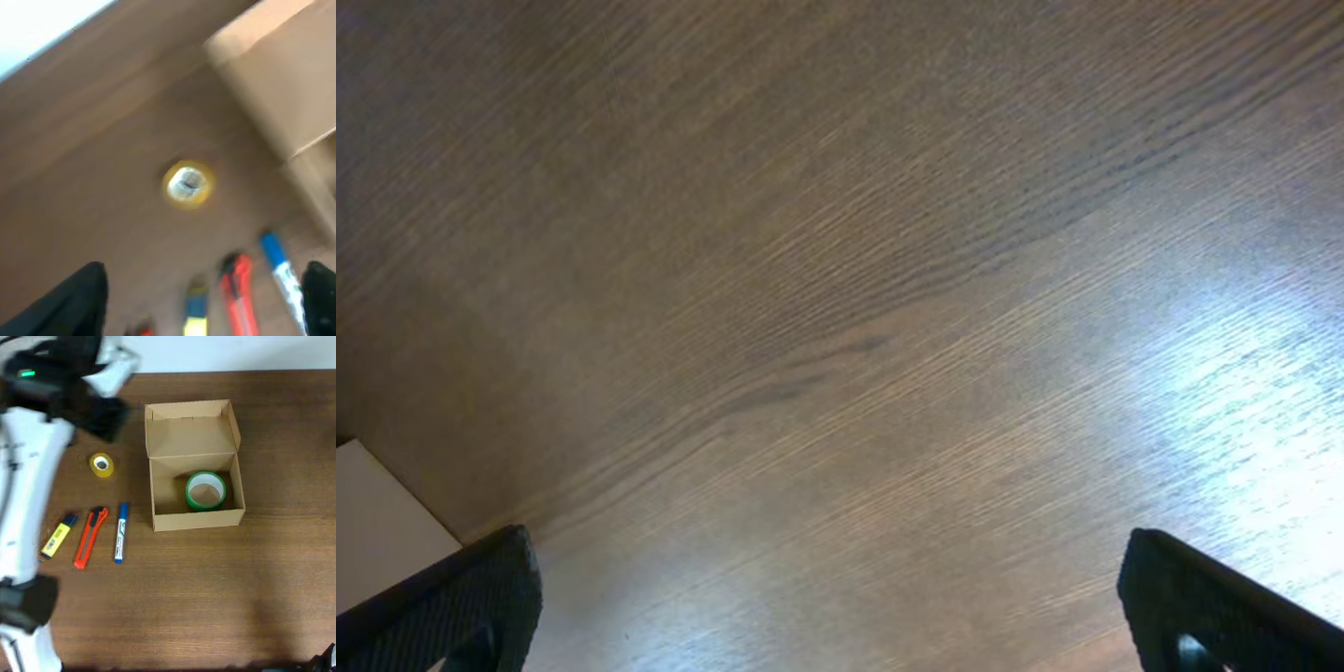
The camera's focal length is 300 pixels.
how far till the fingertips are even with the yellow roll at x=188, y=183
Report lengths in millimeters. No need to be exact. Just the number.
266

Give the horizontal offset in the image from the fingertips to the yellow roll at x=188, y=183. Report lengths in millimeters. No need to be exact. Just the number. Use signs: + is right.
-26

to get to the container at x=330, y=56, which way does the gripper go and how far on each axis
Report lengths in millimeters. No need to be exact. Just the number. Use signs: + is right and down and forward.
(+121, -41, +247)

